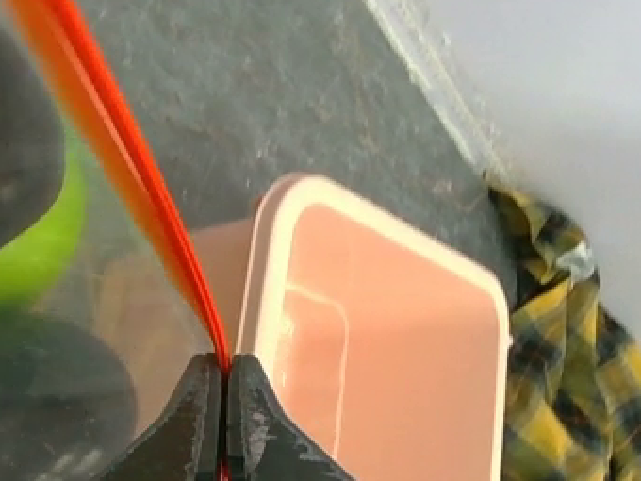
**Question:** So how far away from us is the pink tub at x=376, y=368 in this picture? (Unit: m)
**Answer:** roughly 0.495 meters

**Question:** I wonder if the spot at pixel x=526, y=470 is further away from the camera than the spot at pixel x=187, y=33. True or false?
**Answer:** true

**Question:** Find the distance between the spot at pixel x=202, y=36 and the camera. (Unit: m)
**Answer:** roughly 0.465 meters

